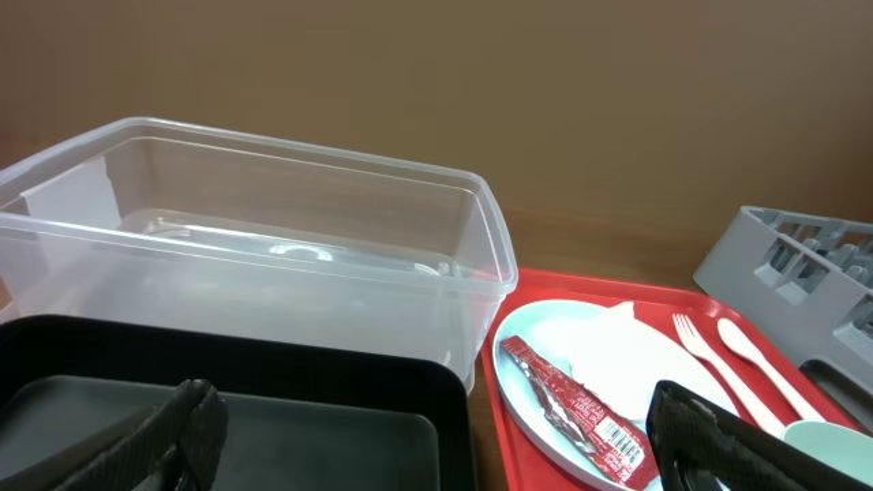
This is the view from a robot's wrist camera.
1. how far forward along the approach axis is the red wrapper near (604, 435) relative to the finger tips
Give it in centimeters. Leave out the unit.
13.7
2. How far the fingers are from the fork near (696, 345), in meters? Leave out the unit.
0.400
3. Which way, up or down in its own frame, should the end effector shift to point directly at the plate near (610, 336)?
down
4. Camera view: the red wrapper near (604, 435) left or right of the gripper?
right
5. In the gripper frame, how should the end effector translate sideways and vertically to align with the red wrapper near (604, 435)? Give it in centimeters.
11.1 right, 17.0 down
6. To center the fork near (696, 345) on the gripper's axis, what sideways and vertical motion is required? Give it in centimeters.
24.0 right, 19.1 down
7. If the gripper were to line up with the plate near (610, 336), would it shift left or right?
right
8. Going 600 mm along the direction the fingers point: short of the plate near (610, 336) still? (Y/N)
N
